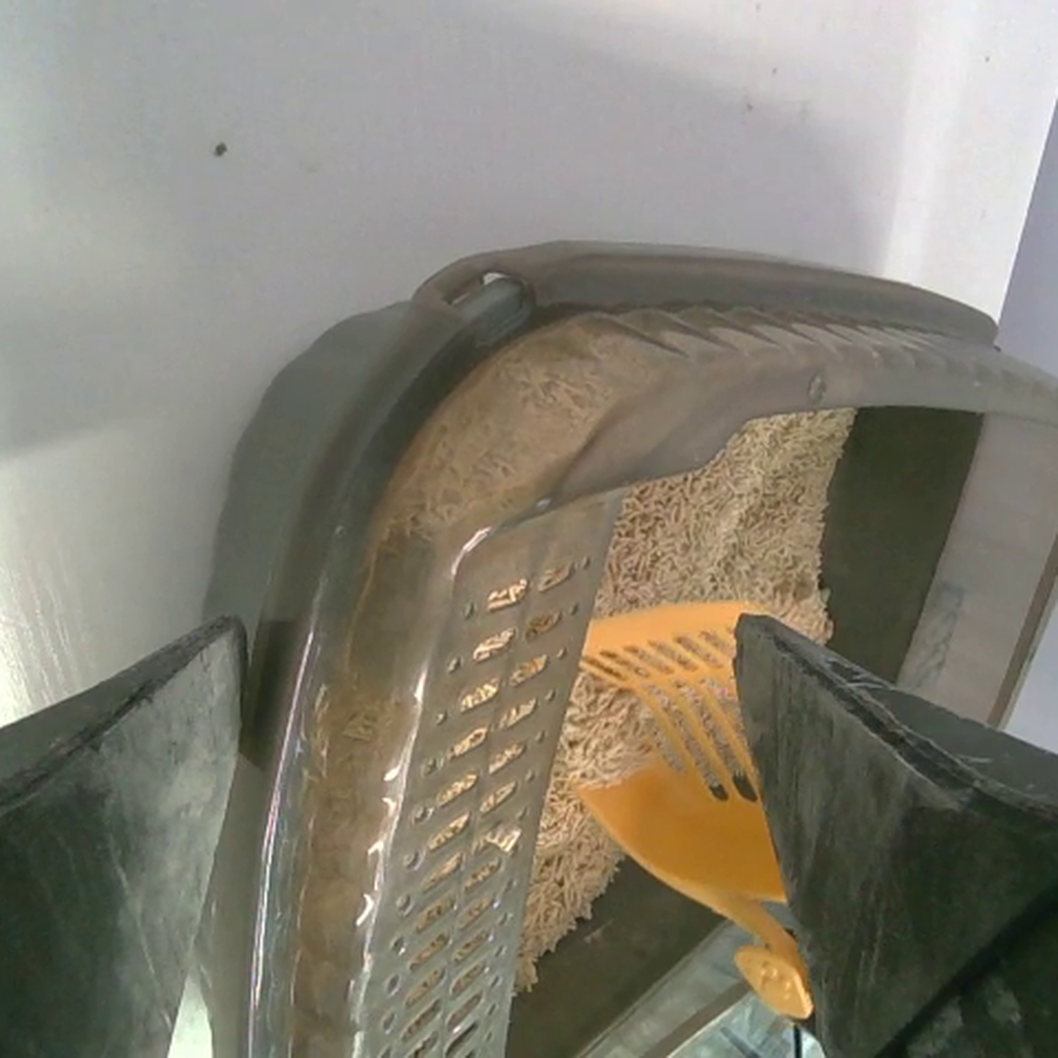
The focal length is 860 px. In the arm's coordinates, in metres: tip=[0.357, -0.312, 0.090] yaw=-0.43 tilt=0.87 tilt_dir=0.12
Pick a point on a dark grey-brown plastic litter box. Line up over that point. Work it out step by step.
Dark grey-brown plastic litter box: pixel (437, 463)
Spot straight below the gripper: (492, 637)
Offset right in the image ~ -0.006 m
Offset up in the image ~ 0.033 m
Image right, in the arm's axes = (cos(yaw), sin(yaw)) = (cos(-0.43), sin(-0.43)) = (0.909, -0.417)
Image up, in the arm's axes = (-sin(yaw), cos(yaw)) = (0.417, 0.909)
Move = offset right * image right + offset up * image up = -0.006 * (0.909, -0.417) + 0.033 * (0.417, 0.909) = (0.008, 0.032) m
New position = tip + move = (0.357, -0.312) + (0.008, 0.032) = (0.365, -0.280) m
Length of the move = sqrt(0.008**2 + 0.032**2) = 0.033 m
Lined up already (within 0.02 m)? 0.033 >= 0.02, so no
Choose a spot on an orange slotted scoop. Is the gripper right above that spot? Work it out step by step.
Orange slotted scoop: pixel (686, 816)
Spot straight below the gripper: (492, 637)
Offset right in the image ~ 0.105 m
Offset up in the image ~ -0.129 m
Image right, in the arm's axes = (cos(yaw), sin(yaw)) = (cos(-0.43), sin(-0.43)) = (0.909, -0.417)
Image up, in the arm's axes = (-sin(yaw), cos(yaw)) = (0.417, 0.909)
Move = offset right * image right + offset up * image up = 0.105 * (0.909, -0.417) + (-0.129) * (0.417, 0.909) = (0.042, -0.161) m
New position = tip + move = (0.357, -0.312) + (0.042, -0.161) = (0.399, -0.473) m
Length of the move = sqrt(0.042**2 + (-0.161)**2) = 0.166 m
Lined up (within 0.02 m)? 0.166 >= 0.02, so no
